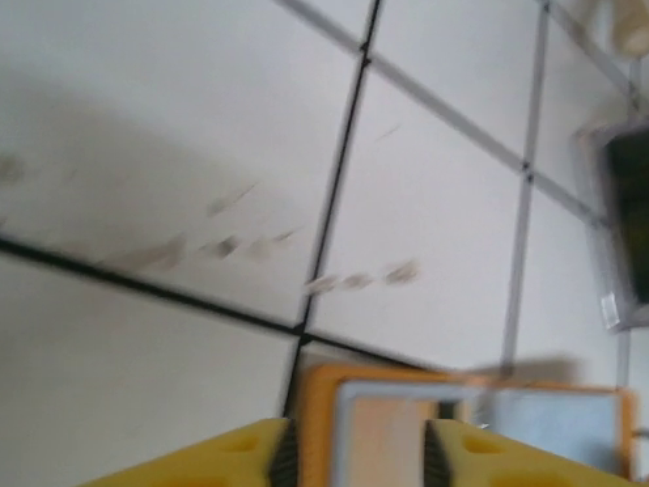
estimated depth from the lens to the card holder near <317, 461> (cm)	14.2
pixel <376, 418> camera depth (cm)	15.6
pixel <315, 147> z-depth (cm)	16.5
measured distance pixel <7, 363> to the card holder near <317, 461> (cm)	8.0
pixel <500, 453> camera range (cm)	7.4
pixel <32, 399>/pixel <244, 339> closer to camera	pixel <32, 399>
